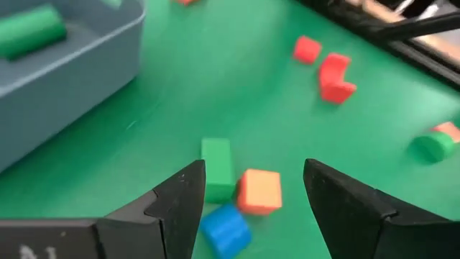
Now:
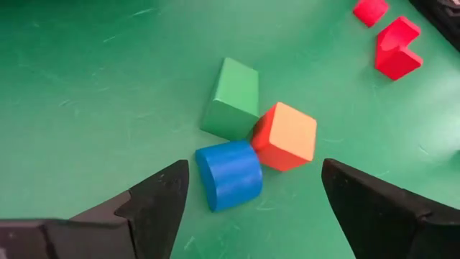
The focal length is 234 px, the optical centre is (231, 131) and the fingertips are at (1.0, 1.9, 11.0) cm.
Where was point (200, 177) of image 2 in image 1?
[205, 241]
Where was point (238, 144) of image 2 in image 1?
[227, 208]
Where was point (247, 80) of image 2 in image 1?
[222, 154]
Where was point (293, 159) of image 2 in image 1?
[267, 209]
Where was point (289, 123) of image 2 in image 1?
[258, 184]
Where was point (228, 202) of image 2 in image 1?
[230, 253]
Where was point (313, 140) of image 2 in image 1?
[279, 190]
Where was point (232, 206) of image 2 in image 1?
[233, 254]
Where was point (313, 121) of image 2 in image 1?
[277, 175]
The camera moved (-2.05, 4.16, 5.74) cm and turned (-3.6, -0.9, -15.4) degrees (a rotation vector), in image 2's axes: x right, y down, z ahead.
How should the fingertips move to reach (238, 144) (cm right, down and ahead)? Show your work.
In image 1: (227, 208)
Lens distortion: small
Without the rotation = (227, 208) rotated by (3.6, 0.9, 15.4) degrees = (213, 189)
Shift in y = 189 − 144 = 45 px
Pixels from centre = 189 − 131 = 58 px
Depth = (focal length × move down − pixels from centre × move ahead) ÷ shift = (234 × 4.16 − 58 × 5.74) ÷ 45 = (973.44 − 332.92) ÷ 45 = 640.52 ÷ 45 = 14.2 cm
Right of the camera = (x − centre x) × depth ÷ focal length = (238 − 231) × 14.2 ÷ 234 = 0.4 cm
Down from the camera = (y − centre y) × depth ÷ focal length = (144 − 131) × 14.2 ÷ 234 = 0.8 cm
From the fingertips = (right, down, depth) − fingertips = (0.4, 0.8, 14.2) − (1.0, 1.9, 11.0) = (-0.6, -1.1, 3.2) cm
Would the fingertips close on that exact spot? no
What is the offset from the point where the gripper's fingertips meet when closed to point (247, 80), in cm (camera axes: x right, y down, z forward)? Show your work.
In image 1: (222, 154)
Lens distortion: small
Without the rotation = (222, 154) rotated by (3.6, 0.9, 15.4) degrees = (222, 137)
Shift in y = 137 − 80 = 57 px
Pixels from centre = 137 − 131 = 6 px
Depth = (focal length × move down − pixels from centre × move ahead) ÷ shift = (234 × 4.16 − 6 × 5.74) ÷ 57 = (973.44 − 34.44) ÷ 57 = 939 ÷ 57 = 16.5 cm
Right of the camera = (x − centre x) × depth ÷ focal length = (247 − 231) × 16.5 ÷ 234 = 1.1 cm
Down from the camera = (y − centre y) × depth ÷ focal length = (80 − 131) × 16.5 ÷ 234 = -3.6 cm
From the fingertips = (right, down, depth) − fingertips = (1.1, -3.6, 16.5) − (1.0, 1.9, 11.0) = (0.1, -5.5, 5.5) cm
Would the fingertips close on that exact spot? no
